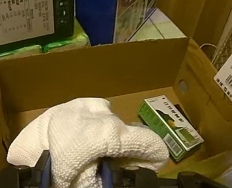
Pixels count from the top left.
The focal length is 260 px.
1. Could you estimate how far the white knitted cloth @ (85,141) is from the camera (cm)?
13.1 cm
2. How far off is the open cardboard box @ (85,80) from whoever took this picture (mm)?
419 mm
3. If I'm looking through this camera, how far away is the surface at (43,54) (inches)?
13.8 in
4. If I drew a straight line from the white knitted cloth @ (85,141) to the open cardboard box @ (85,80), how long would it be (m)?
0.294 m
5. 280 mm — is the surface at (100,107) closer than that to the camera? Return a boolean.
True
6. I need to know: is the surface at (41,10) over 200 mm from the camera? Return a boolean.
True
